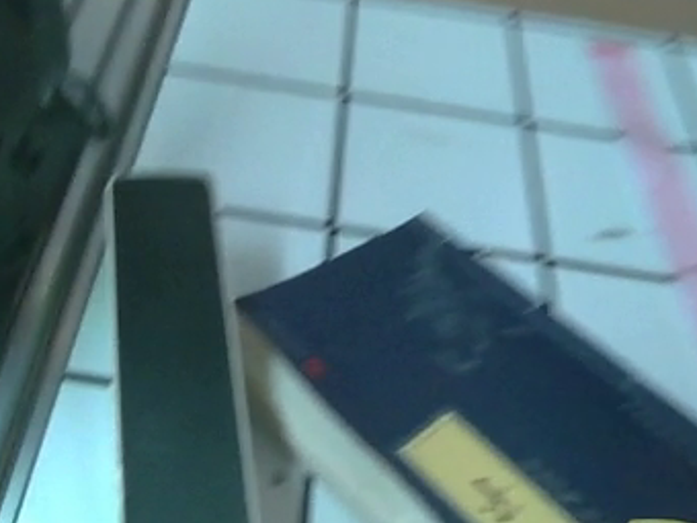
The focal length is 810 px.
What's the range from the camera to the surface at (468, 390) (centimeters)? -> 30.6 centimetres
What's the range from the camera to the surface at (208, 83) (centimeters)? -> 43.3 centimetres
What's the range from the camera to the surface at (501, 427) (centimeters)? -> 29.7 centimetres
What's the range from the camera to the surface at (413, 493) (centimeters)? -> 26.7 centimetres
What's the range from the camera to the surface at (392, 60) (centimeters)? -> 47.2 centimetres
